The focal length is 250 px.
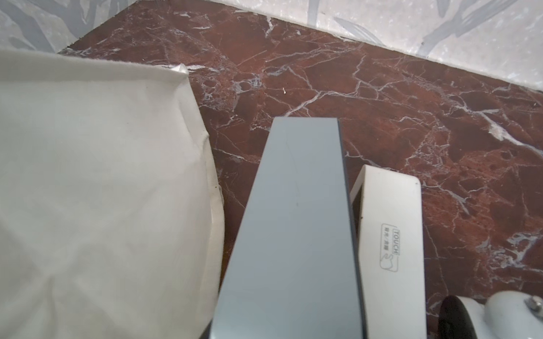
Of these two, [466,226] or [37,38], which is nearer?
[466,226]

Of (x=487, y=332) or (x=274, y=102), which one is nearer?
(x=487, y=332)

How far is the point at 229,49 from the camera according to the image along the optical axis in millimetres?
427

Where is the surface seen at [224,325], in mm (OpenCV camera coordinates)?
(-13, 39, 65)

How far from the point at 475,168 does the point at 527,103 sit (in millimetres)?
143

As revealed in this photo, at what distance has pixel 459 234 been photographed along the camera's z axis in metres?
0.238

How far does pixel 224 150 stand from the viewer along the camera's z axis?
0.313 meters

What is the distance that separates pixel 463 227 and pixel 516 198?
2.92 inches

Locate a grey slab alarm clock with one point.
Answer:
(294, 229)

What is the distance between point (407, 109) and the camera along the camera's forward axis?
33.1cm

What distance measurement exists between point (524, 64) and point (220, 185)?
46.4cm

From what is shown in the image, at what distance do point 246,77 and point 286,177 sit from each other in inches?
12.16

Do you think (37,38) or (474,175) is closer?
(474,175)

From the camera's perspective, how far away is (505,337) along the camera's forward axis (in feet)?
0.396

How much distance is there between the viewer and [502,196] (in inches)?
10.07

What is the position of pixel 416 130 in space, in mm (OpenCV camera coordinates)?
(186, -46, 311)

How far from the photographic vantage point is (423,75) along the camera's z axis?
0.364 meters

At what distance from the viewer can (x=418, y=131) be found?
31.0 cm

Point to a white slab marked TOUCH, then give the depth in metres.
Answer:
[389,259], 0.164 metres
